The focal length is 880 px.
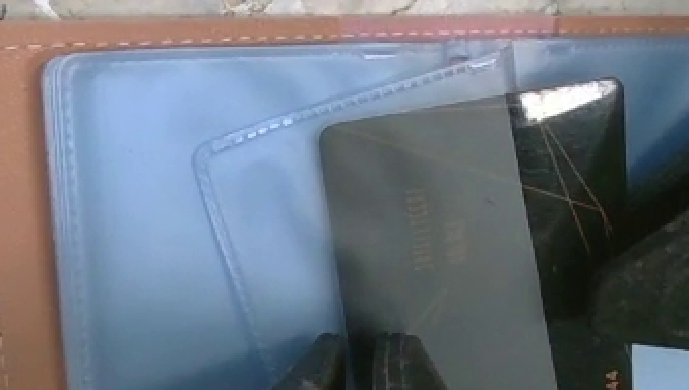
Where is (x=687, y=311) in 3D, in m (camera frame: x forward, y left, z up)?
(0.143, -0.057, -0.020)

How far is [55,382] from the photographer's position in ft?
0.439

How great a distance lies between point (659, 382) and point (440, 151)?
7.6 centimetres

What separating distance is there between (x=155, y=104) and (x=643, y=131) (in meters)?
0.091

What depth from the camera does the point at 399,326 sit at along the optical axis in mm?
152

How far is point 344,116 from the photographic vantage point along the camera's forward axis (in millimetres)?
143

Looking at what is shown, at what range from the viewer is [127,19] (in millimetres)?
133

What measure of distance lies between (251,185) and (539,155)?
5.2 centimetres

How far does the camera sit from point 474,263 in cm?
15.3

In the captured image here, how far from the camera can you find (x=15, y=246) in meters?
0.128

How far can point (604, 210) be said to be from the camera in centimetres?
15.8

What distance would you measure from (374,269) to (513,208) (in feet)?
0.089

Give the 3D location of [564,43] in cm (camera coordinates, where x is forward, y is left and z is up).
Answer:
(15.7, -4.0, 2.7)

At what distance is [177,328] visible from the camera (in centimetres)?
13.8

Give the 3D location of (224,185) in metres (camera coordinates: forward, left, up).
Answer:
(0.137, 0.018, 0.001)

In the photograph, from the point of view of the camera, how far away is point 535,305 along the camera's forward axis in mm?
158

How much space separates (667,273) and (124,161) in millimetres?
87

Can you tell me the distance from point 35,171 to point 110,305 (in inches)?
0.88
